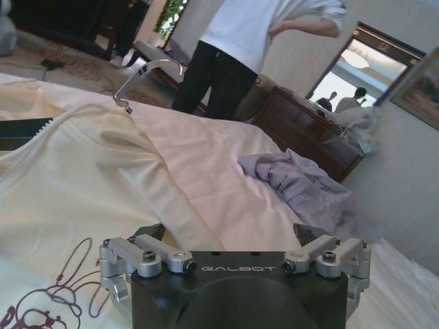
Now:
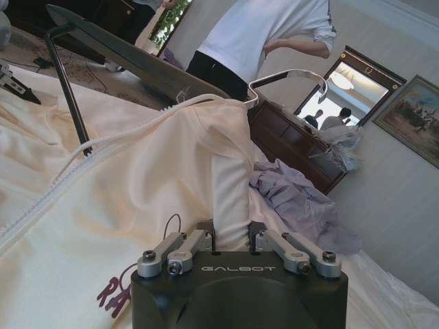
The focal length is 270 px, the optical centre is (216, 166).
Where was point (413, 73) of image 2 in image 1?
[434, 46]
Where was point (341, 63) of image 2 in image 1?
[354, 41]
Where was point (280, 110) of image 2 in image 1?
[291, 94]
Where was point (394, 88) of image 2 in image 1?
[413, 63]
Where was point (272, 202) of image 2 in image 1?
[284, 195]
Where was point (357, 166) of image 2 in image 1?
[375, 149]
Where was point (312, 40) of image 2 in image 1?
[320, 19]
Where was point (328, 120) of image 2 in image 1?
[343, 101]
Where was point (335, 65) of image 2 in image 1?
[346, 43]
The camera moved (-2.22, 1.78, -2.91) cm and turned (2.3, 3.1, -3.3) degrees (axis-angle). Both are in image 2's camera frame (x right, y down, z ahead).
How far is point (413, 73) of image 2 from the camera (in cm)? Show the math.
Same point in image 1: (434, 46)
Lens distortion: small
Corrected for the turn = (434, 46) rotated by (-2.3, -3.1, 3.3) degrees = (414, 75)
Parallax in y = 75 - 73 = 2 px, too small to triangulate
Depth by eye: about 276.2 cm
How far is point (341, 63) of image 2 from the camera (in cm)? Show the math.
Same point in image 1: (354, 41)
Lens distortion: small
Corrected for the turn = (354, 41) rotated by (-2.3, -3.1, 3.3) degrees = (340, 64)
Parallax in x = 340 - 341 = -1 px, too small to triangulate
Depth by eye: about 303.4 cm
